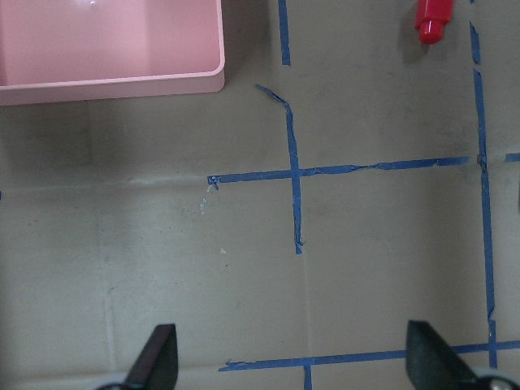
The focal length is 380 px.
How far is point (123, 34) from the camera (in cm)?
46.6
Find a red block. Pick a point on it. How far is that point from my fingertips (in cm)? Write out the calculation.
Where the fingertips would meet: pixel (289, 331), depth ≈ 16.0 cm
Red block: pixel (430, 22), depth ≈ 44.1 cm
Ahead = object depth − fingertip depth = 44.1 − 16.0 = 28.1 cm
Right of the fingertips ≈ 18.6 cm
Down from the fingertips ≈ -26.0 cm
Distance = √(ahead² + right² + down²) = √(28.1² + 18.6² + (-26.0)²) = 42.6 cm
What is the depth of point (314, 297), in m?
0.477
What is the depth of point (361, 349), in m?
0.479
